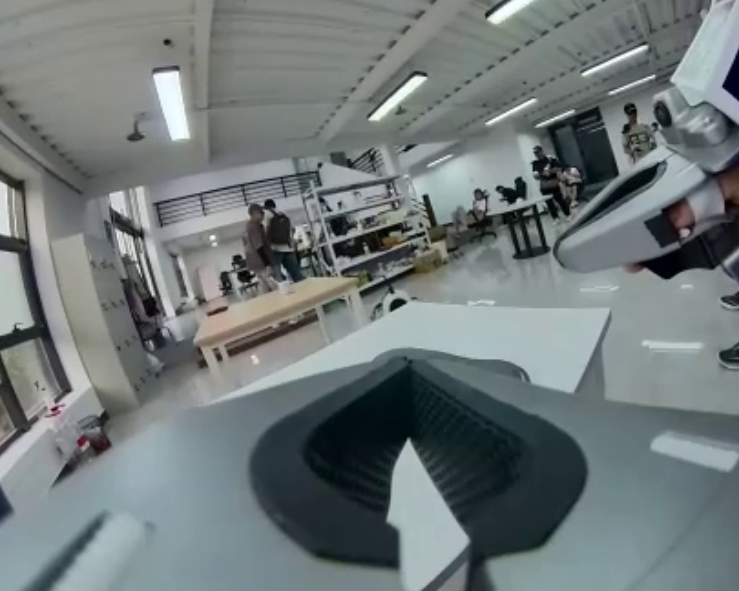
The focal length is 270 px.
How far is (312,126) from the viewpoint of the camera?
3785 mm

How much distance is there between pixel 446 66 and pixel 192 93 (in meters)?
3.158

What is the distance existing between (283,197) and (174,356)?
3.430 m

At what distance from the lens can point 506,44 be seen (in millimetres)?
2303

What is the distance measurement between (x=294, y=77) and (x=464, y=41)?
6.769 feet

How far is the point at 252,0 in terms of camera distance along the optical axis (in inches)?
47.04

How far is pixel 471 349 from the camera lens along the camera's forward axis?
1.687 ft

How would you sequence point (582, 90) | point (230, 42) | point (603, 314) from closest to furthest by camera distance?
1. point (603, 314)
2. point (230, 42)
3. point (582, 90)

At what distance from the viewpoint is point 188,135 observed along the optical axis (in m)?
2.280

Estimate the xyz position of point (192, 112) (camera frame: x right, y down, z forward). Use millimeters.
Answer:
(-1936, -1789, 2228)

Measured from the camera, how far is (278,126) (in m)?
3.454

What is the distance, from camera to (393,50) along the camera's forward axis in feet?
6.998

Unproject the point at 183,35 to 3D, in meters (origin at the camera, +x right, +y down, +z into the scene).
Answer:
(-1.533, -1.853, 1.305)

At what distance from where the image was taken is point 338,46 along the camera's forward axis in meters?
2.000

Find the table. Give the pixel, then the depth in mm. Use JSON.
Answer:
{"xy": [515, 334], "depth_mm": 497}

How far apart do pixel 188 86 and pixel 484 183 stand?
4.881 metres

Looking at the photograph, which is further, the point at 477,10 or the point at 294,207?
the point at 294,207

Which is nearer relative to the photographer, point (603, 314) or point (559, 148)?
point (603, 314)
